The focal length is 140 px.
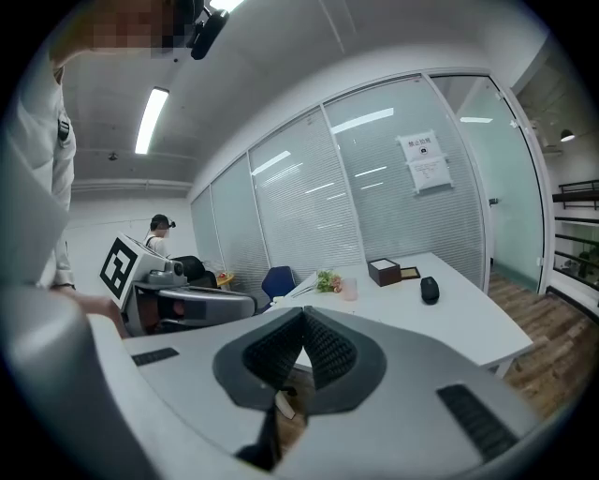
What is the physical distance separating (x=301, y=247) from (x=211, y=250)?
6.782ft

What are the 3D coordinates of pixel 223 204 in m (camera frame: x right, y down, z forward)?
(-1.298, -0.534, 2.103)

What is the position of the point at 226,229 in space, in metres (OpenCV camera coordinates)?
(-1.219, -0.136, 2.114)

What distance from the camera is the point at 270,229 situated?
1.659 metres

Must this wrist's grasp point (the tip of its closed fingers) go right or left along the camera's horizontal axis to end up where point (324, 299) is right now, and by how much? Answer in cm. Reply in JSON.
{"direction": "right", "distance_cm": 12.0}

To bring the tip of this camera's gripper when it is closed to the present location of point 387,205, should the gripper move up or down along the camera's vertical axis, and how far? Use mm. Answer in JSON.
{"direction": "up", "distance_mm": 313}

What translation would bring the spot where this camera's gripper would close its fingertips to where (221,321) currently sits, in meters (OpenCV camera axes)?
(-0.078, 0.034, 0.017)

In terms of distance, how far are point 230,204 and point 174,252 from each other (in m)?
1.975

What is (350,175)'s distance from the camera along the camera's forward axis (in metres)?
1.157

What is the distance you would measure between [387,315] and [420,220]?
890 mm

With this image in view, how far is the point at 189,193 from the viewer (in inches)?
110.88

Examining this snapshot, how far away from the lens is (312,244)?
141.3cm

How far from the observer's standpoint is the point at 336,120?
112.6 cm

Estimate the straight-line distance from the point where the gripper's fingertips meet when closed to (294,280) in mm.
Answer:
1489

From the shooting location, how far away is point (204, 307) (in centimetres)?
11.5

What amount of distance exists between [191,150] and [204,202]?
1.507 meters

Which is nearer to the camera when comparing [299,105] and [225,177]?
[299,105]

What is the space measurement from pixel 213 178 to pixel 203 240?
51.20 inches

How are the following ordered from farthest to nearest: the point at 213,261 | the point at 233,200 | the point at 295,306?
the point at 213,261
the point at 233,200
the point at 295,306

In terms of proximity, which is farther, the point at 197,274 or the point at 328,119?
the point at 328,119

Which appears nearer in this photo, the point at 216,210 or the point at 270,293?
the point at 270,293

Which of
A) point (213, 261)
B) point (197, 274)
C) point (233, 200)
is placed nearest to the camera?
point (197, 274)

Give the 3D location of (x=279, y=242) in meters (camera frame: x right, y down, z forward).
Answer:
(-0.272, 0.053, 1.614)

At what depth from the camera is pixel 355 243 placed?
1205mm

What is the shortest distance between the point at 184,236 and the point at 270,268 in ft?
8.530

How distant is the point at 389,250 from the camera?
1.077 metres

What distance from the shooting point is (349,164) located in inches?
45.06
